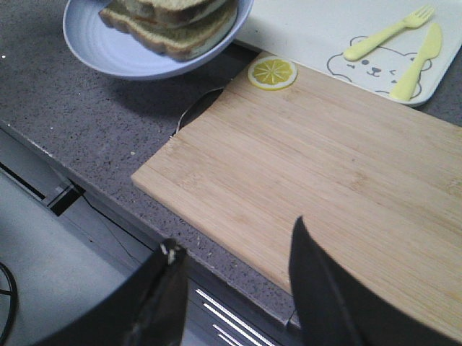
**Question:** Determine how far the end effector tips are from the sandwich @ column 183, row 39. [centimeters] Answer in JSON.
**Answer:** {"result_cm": 32.3}

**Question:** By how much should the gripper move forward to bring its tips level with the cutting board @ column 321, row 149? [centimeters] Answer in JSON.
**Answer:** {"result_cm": 24.4}

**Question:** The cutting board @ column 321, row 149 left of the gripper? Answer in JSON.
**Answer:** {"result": false}

